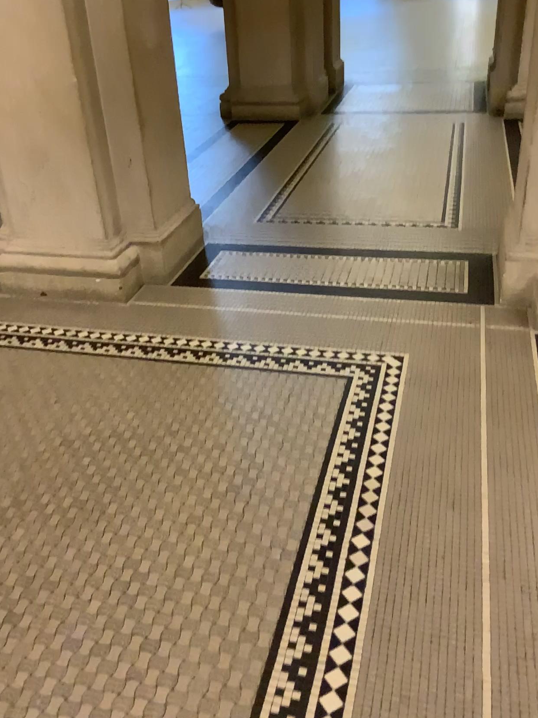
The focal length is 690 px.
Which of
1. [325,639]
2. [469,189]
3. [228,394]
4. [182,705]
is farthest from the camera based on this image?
[469,189]

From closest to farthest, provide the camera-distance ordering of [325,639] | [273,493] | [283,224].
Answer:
1. [325,639]
2. [273,493]
3. [283,224]

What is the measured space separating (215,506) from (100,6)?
2.23 metres

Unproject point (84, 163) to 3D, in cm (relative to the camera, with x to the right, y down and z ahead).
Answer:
(-87, -93, 325)

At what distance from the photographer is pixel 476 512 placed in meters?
2.09

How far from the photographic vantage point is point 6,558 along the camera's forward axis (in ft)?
6.66

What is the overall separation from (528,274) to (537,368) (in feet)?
1.85

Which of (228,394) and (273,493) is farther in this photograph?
(228,394)

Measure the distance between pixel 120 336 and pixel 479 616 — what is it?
6.44 feet

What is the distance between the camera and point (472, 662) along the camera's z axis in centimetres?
167

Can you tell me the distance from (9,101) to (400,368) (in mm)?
2169

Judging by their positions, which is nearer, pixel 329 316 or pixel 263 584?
pixel 263 584

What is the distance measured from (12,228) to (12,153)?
400mm

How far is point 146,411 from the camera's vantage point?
2.66 metres

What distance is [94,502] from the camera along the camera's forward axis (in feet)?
7.29

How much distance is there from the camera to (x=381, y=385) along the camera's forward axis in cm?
270

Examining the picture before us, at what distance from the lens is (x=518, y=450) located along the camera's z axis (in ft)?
7.64

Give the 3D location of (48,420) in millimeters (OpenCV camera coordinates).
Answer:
(-835, 234, 2624)

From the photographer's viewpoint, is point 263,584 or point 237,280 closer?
point 263,584

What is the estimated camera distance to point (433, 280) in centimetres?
348

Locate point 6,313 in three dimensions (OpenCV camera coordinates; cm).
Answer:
(-130, -23, 341)

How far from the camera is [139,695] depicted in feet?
5.39

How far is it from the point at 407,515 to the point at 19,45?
101 inches
